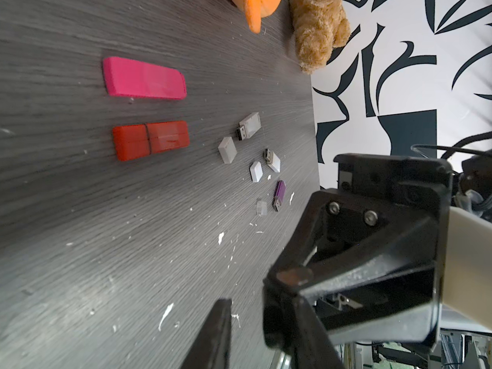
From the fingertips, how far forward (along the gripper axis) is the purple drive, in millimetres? Looks like 255 mm.
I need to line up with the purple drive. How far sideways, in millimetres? Roughly 32 mm to the right for the purple drive.
